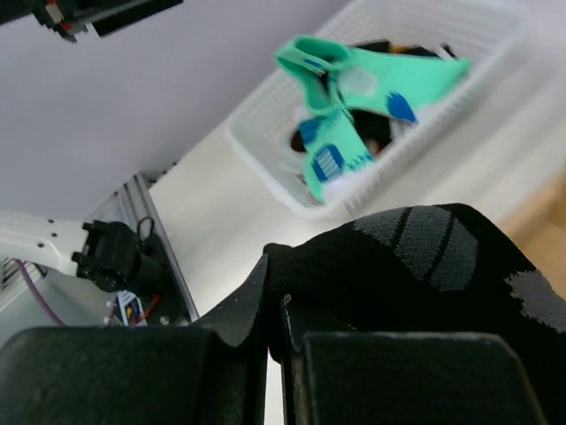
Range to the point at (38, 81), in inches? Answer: The point at (38, 81) sits about 23.4 inches away.
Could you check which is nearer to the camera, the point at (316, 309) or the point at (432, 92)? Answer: Should be the point at (316, 309).
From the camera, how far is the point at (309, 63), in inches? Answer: 16.9 inches.
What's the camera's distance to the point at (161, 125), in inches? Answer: That's 29.3 inches.
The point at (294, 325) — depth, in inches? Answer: Estimated at 3.1 inches.
